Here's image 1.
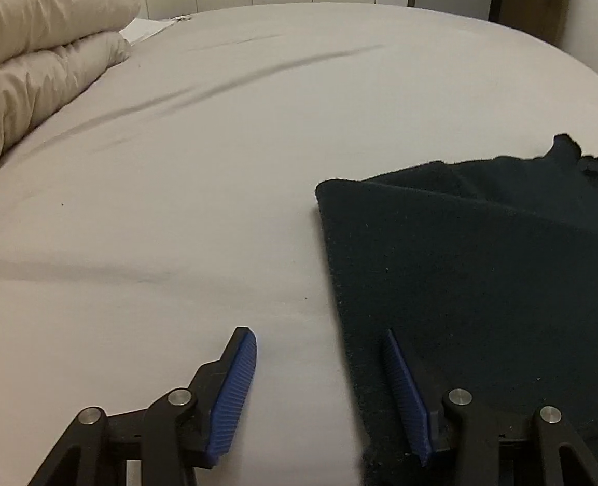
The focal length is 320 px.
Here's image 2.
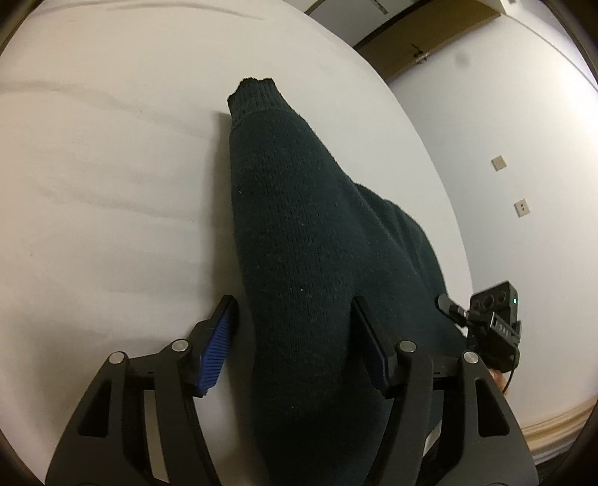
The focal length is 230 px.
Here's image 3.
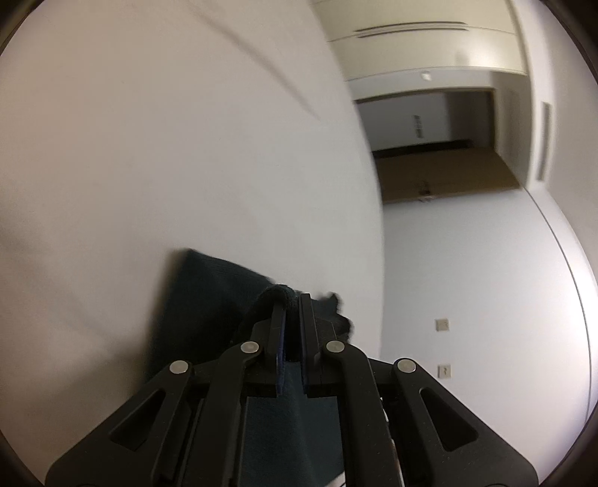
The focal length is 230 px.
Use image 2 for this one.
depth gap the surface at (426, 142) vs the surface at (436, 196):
38 inches
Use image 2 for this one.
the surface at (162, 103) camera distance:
4 inches
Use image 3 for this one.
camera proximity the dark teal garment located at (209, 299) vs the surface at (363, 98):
the dark teal garment located at (209, 299)
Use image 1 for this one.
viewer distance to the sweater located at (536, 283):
5 inches
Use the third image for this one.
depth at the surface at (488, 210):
70 inches
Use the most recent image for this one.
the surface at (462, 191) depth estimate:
76 inches
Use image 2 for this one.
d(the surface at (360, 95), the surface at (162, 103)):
16 inches
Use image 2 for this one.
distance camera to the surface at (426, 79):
56 inches
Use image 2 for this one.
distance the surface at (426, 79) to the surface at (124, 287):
92 inches
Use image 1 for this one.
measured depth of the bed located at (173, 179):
9 inches
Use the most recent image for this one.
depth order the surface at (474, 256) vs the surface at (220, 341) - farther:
the surface at (474, 256)
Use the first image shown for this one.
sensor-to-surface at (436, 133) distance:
10 inches
